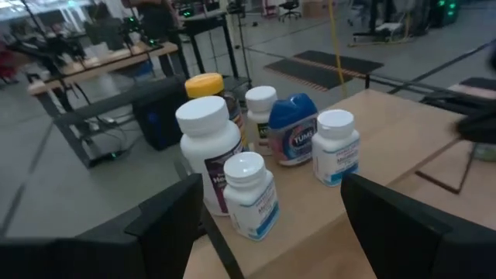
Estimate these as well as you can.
Operator: If the end effector should aim straight at the cap at (204, 85), what in-plane move is needed? Answer in a sentence.
Robot: To aim the arm at the cap at (204, 85), jog it 6.5 cm left and 1.7 cm up.
Operator: Give the lateral move that would center the gripper on the white bottle at (336, 138). Answer in a sentence.
Robot: For the fingers to line up with the white bottle at (336, 138), the hand should shift 8.3 cm right.
Operator: How far back from the lens is the cap at (204, 85)? Answer in a sentence.
Robot: The distance between the lens and the cap at (204, 85) is 29.4 cm.
